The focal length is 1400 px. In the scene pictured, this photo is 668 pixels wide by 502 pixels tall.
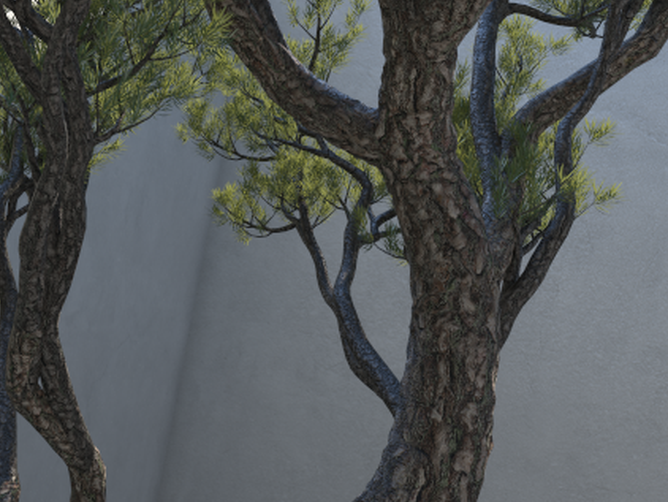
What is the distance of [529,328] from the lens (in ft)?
15.5

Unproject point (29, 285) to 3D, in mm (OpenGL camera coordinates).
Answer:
(-334, -38, -1513)

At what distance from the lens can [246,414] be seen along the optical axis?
5007 mm

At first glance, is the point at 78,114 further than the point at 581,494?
No

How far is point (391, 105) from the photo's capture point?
185 cm

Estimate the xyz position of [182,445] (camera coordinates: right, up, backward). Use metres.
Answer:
(-0.55, -0.71, -5.07)

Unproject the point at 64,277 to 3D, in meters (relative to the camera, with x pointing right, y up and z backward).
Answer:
(-0.31, -0.03, -1.59)

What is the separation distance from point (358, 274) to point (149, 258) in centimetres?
74

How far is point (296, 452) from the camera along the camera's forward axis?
194 inches

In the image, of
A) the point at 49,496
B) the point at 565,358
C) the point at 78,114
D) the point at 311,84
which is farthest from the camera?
the point at 565,358

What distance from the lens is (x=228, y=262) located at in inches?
201

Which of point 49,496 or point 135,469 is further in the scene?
point 135,469

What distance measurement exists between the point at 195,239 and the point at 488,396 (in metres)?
3.31

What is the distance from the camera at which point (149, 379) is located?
16.0 feet

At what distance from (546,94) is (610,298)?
260 centimetres

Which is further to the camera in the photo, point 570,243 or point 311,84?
point 570,243

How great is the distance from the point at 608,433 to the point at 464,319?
2891mm

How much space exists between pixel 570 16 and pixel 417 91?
0.69 meters

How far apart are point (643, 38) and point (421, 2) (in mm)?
506

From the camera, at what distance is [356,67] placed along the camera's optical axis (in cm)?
505

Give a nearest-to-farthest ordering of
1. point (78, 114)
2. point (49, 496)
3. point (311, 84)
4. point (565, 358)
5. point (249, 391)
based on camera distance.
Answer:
point (78, 114) → point (311, 84) → point (49, 496) → point (565, 358) → point (249, 391)

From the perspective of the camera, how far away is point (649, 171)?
467cm

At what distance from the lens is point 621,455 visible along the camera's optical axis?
4.57 meters
